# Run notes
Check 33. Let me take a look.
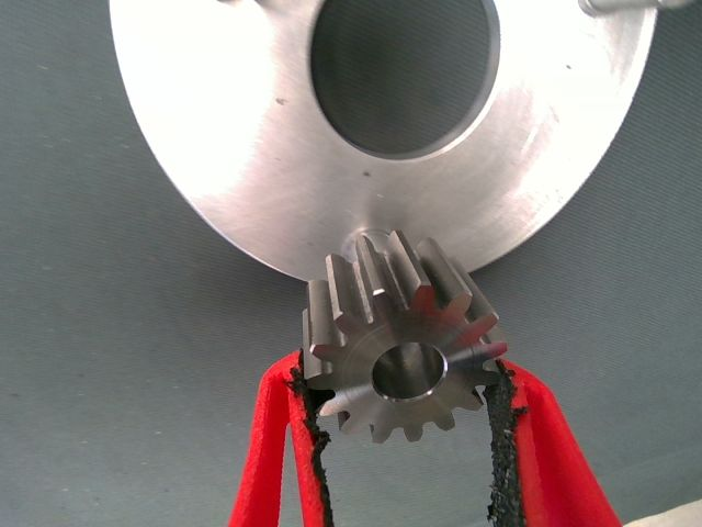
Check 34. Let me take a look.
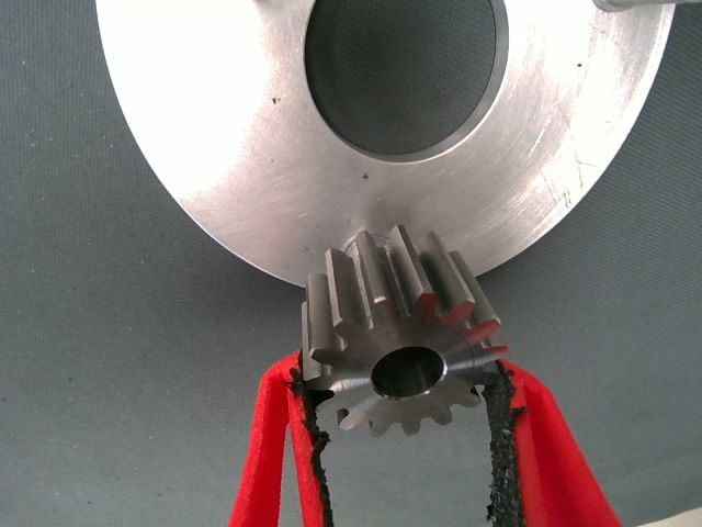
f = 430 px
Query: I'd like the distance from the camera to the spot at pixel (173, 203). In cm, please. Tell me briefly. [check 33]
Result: Roughly 11.9 cm from the viewpoint.
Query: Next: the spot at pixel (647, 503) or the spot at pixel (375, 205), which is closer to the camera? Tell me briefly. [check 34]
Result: The spot at pixel (375, 205) is closer.
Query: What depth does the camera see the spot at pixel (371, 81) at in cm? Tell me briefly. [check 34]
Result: About 10.7 cm from the camera.
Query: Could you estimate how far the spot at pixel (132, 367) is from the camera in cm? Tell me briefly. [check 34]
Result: 14.1 cm, roughly.
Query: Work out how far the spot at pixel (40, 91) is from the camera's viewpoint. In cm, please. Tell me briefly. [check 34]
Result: Close to 9.9 cm.
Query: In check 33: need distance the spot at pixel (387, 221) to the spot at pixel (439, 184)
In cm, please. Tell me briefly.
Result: Looks like 1.8 cm.
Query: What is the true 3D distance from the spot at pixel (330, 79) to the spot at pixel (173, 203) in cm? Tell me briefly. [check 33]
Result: They're about 5.5 cm apart.
